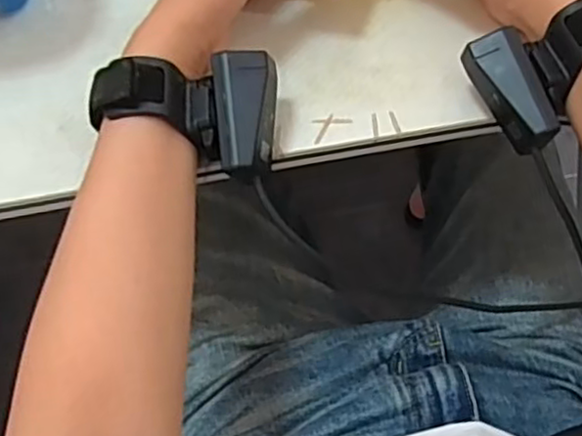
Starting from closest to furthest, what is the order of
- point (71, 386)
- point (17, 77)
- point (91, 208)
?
point (71, 386) → point (91, 208) → point (17, 77)

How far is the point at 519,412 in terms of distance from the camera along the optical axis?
0.430 metres

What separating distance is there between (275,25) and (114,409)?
0.259 meters

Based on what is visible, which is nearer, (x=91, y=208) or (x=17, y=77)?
(x=91, y=208)

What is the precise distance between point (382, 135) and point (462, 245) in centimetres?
24.9

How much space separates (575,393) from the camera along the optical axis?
0.469m

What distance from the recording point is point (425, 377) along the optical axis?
44.2cm

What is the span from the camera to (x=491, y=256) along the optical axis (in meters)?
0.579

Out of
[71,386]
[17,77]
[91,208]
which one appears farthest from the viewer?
[17,77]

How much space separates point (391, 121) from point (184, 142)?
120mm

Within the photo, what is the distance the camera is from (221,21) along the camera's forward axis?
400 mm

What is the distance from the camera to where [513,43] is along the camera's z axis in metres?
0.374

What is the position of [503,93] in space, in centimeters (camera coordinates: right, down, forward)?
(11.9, -7.0, 36.8)

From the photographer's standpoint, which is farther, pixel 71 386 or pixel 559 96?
pixel 559 96

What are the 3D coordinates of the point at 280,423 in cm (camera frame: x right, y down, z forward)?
(-0.4, 13.7, 47.3)

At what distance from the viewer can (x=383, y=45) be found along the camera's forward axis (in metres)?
0.440

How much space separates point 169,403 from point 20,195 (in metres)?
0.161

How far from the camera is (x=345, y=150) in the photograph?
16.06 inches

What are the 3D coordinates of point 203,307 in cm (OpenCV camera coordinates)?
(-6.5, 6.9, 56.4)

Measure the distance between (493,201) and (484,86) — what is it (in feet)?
0.872

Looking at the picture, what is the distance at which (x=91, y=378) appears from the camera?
1.007ft

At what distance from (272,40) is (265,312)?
0.723 ft
